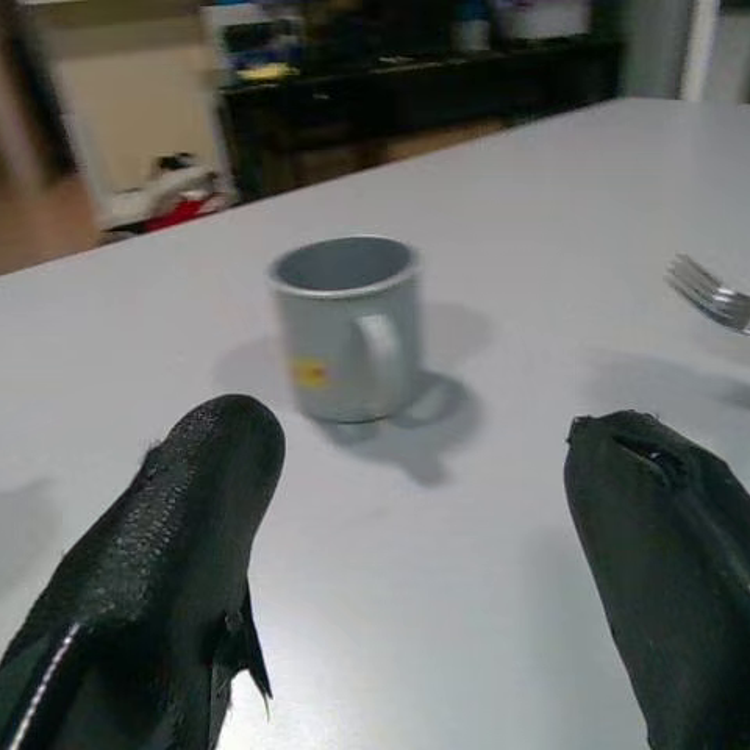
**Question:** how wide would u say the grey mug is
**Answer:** 0.072 metres.

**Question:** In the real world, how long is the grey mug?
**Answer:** 0.108 metres.

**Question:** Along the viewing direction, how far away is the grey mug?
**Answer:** 0.304 metres.

